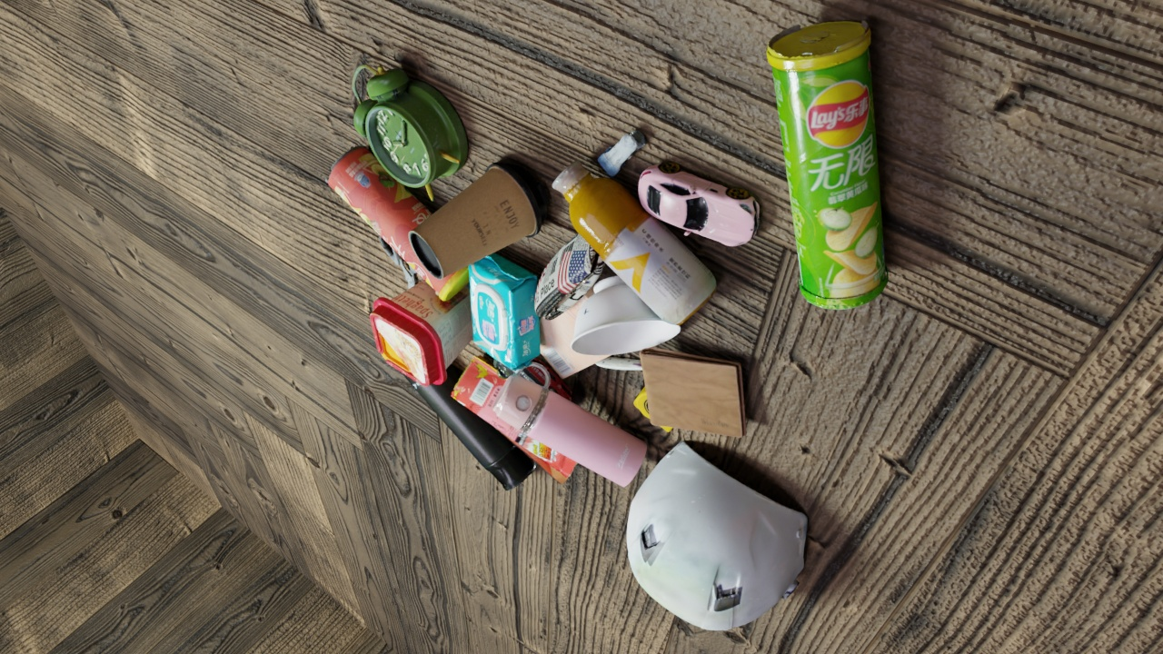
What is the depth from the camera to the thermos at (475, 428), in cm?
128.6
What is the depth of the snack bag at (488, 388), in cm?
119.4
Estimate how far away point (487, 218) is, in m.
0.864
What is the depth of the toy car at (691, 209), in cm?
76.9
